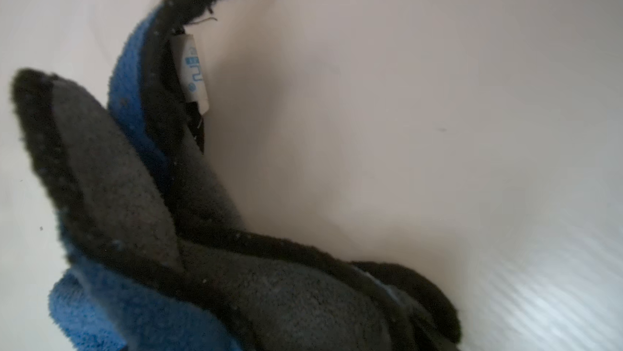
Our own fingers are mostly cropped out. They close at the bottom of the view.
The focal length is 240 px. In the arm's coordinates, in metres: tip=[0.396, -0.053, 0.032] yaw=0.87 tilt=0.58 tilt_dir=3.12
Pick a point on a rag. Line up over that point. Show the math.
Rag: at (166, 332)
Going straight down, the gripper lands at: (309, 304)
Error right in the image ≈ -0.012 m
Error up in the image ≈ 0.021 m (measured in the arm's xy plane; from this camera angle, the point appears below the landing spot)
Image right, in the arm's axes = (cos(yaw), sin(yaw)) = (cos(0.87), sin(0.87)) = (0.645, 0.764)
Image up, in the arm's axes = (-sin(yaw), cos(yaw)) = (-0.764, 0.645)
Move = error right × image right + error up × image up = -0.012 × (0.645, 0.764) + 0.021 × (-0.764, 0.645) = (-0.024, 0.004) m
Target = tip + move = (0.396, -0.053) + (-0.024, 0.004) = (0.372, -0.049) m
Length of the move = √((-0.024)² + 0.004²) = 0.024 m
Already lined up (within 0.02 m)? 0.024 ≥ 0.02, so no
